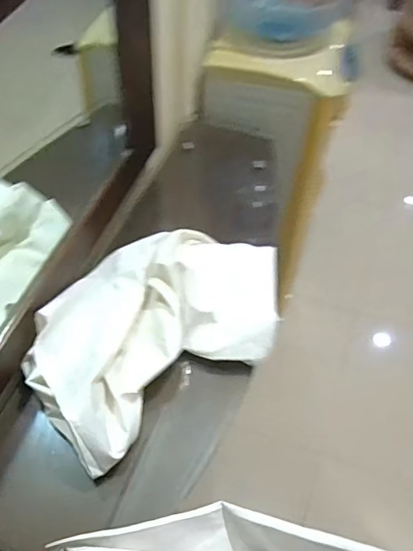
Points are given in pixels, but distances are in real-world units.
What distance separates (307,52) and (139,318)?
89.0 centimetres

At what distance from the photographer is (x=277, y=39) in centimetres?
128.8

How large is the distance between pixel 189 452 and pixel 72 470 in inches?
7.41

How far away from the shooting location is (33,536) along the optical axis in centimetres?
58.4

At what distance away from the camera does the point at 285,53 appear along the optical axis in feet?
4.305

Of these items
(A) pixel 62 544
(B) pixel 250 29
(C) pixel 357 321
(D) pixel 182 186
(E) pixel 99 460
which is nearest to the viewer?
(A) pixel 62 544

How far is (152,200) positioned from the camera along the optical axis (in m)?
1.165

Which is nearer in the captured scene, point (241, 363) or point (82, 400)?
point (82, 400)

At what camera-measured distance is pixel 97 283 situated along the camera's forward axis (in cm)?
85.5

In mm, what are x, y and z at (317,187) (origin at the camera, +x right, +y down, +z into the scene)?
(313, -241, 1495)

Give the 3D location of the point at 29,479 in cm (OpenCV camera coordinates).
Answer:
(-25.3, 29.1, 63.5)

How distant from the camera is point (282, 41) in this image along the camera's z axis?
129.0cm

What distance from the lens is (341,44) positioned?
4.268 ft

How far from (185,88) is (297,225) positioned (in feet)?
1.762

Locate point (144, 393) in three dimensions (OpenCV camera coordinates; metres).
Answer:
(-0.095, 0.184, 0.731)

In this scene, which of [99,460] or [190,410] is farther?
[190,410]

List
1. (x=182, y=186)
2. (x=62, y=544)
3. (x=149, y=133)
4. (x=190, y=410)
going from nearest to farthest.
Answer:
(x=62, y=544), (x=190, y=410), (x=149, y=133), (x=182, y=186)

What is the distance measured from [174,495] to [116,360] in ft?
0.747

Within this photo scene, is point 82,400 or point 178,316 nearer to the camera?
point 82,400

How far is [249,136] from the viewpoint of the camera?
50.08 inches

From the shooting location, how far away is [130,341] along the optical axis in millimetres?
751

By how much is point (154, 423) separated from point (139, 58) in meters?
0.632

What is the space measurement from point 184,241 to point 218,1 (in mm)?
682
